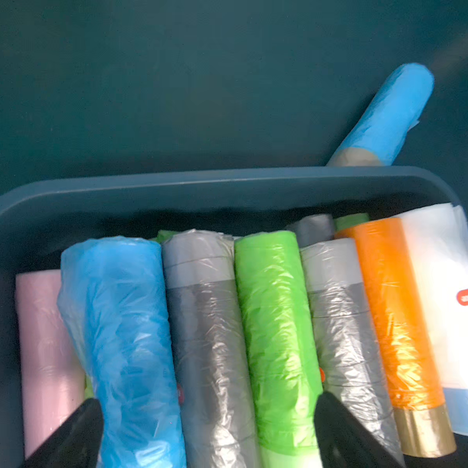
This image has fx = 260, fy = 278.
1. Euclidean distance to the gripper's fingertips: which is larger, that of the white roll located at (x=442, y=303) or that of the orange roll located at (x=390, y=316)? Name the object.
The white roll
2. Which is farther from the gripper's fingertips, the grey roll located at (x=203, y=323) or the pink roll located at (x=41, y=345)?
The pink roll
3. Would you say the storage box located at (x=200, y=178) or the blue roll located at (x=122, y=332) is closer to the gripper's fingertips?
The blue roll
